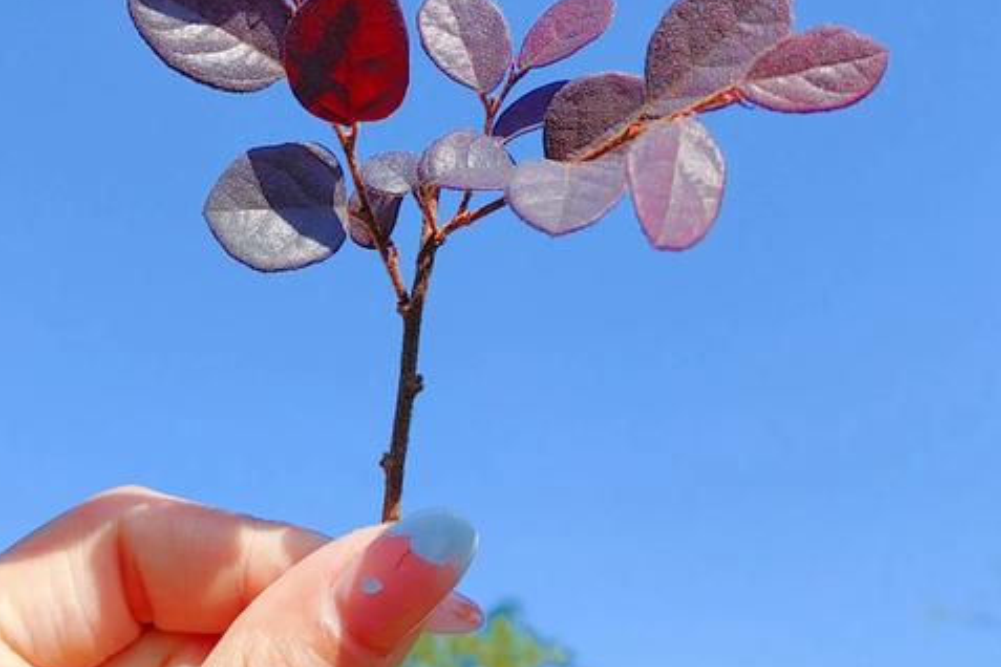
- the leaf cluster distance from viewpoint: 287 mm.
